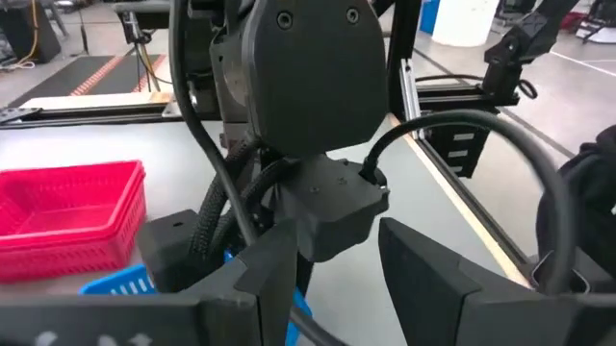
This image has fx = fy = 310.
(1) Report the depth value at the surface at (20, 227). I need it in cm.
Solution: 36.6 centimeters.
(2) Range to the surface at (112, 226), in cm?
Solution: 30.3 centimeters.
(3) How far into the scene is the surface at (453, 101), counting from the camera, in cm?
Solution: 66.5 centimeters.
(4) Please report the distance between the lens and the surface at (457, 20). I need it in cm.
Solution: 346.3 centimeters.
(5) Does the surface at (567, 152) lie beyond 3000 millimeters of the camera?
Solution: No.
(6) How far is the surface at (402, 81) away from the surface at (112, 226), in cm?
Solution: 52.5 centimeters.
